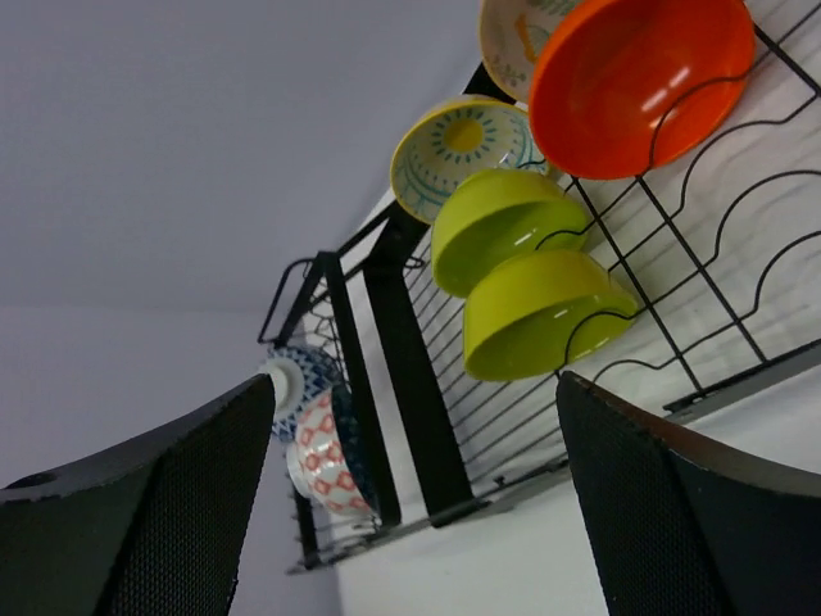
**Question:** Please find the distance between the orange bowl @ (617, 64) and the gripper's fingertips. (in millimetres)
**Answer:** About 213 mm straight-line.

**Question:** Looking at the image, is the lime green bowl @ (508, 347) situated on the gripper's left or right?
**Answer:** Confirmed: right.

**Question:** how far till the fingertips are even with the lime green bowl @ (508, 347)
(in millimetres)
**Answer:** Still 118 mm.

